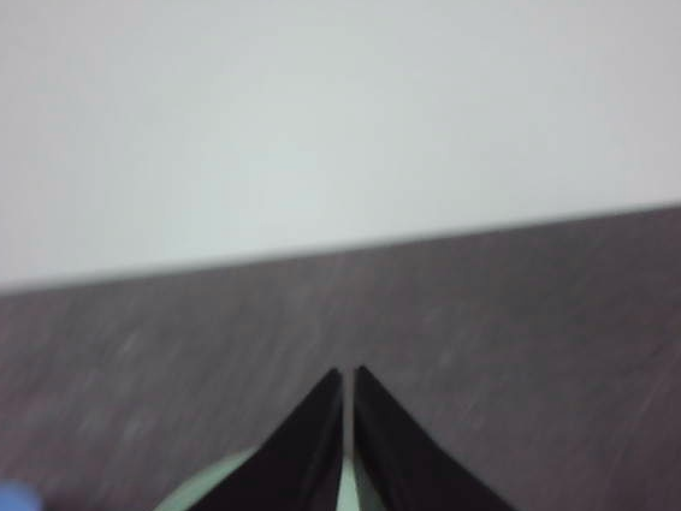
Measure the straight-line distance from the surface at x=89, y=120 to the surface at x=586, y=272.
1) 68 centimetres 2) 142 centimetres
1

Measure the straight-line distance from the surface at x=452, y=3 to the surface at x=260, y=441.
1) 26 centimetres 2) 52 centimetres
2

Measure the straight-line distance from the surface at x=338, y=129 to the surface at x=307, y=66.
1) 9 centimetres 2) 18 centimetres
1

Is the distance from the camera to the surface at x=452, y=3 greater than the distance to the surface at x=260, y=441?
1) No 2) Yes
2

